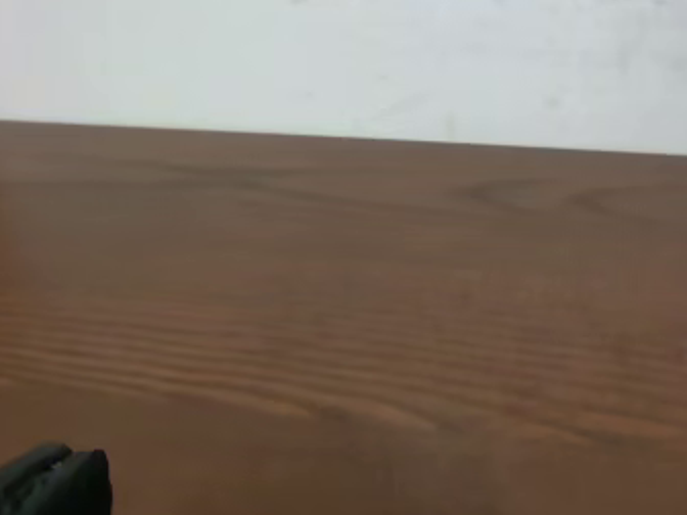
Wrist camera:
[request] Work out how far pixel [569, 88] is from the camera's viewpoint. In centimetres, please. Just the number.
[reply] 56.1
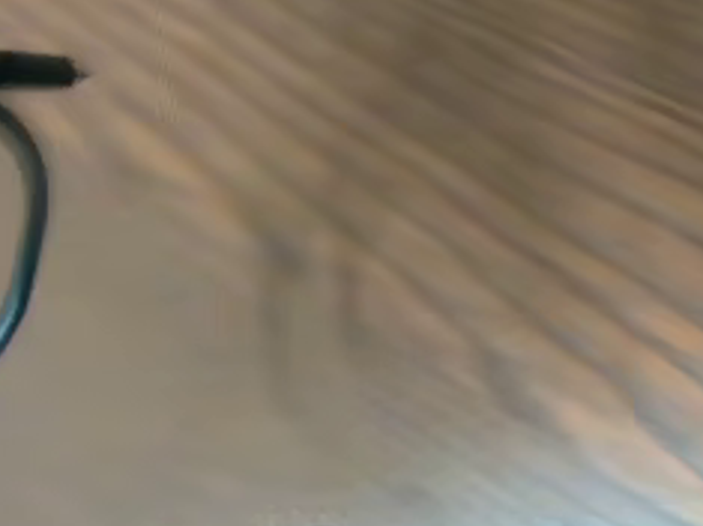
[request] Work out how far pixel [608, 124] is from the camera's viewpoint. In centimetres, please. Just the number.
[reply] 25.5
